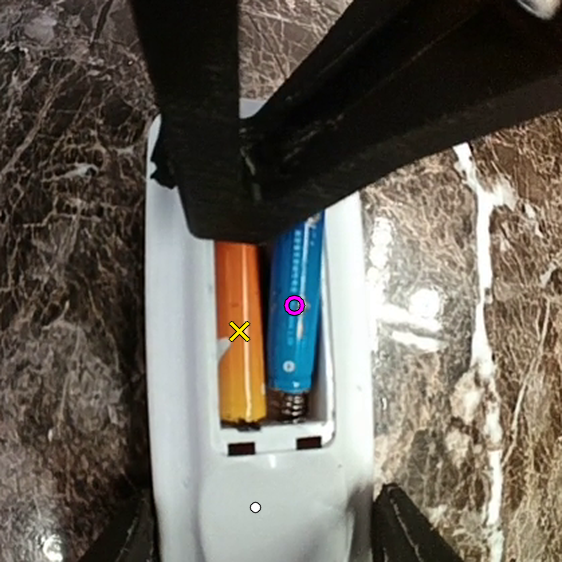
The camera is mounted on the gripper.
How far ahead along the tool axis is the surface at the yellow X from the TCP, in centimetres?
1.4 centimeters
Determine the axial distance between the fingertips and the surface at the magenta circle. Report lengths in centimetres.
1.7 centimeters
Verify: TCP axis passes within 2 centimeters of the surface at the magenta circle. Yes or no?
no
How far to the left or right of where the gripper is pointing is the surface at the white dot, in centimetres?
left 0.3 centimeters
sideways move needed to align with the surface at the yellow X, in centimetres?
left 0.6 centimeters
